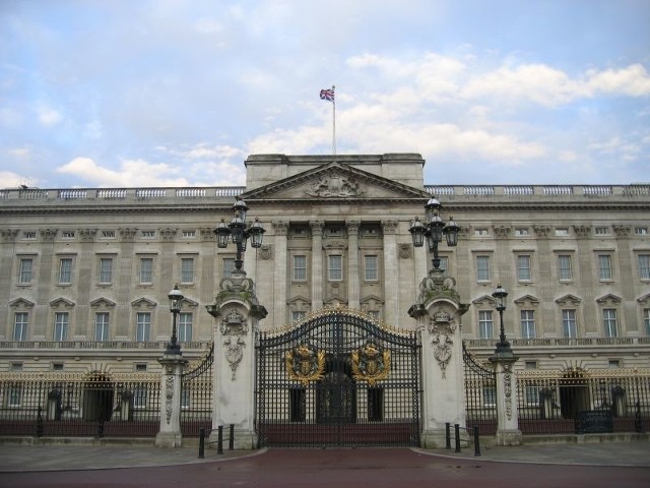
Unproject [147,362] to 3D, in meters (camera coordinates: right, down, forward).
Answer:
(-13.99, 9.34, 52.03)

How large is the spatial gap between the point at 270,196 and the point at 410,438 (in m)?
32.8

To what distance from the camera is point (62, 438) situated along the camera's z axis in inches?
968

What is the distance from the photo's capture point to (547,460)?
18734 mm

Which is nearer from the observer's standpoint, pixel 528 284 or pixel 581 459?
pixel 581 459

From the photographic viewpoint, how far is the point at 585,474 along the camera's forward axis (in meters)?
15.8

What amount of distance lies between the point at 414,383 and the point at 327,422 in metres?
3.44

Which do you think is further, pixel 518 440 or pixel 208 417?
pixel 208 417

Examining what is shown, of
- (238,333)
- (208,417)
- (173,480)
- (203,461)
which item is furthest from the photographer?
(208,417)

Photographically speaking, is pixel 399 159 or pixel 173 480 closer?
pixel 173 480

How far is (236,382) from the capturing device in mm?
22359

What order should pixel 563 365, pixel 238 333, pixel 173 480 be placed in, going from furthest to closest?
pixel 563 365, pixel 238 333, pixel 173 480

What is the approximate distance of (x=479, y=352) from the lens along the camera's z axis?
5138cm

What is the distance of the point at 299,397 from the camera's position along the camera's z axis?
24641 mm

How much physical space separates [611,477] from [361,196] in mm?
38844

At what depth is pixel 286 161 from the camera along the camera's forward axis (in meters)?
53.8

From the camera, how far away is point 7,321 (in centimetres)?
5350

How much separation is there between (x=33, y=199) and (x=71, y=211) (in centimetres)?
370

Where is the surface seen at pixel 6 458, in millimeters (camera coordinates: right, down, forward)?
(-9910, 6654, 20516)

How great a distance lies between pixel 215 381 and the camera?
2255 centimetres

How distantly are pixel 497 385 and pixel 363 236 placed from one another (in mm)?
30376

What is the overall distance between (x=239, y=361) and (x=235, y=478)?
7347 millimetres

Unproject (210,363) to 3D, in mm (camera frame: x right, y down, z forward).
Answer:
(-4149, 4334, 23938)
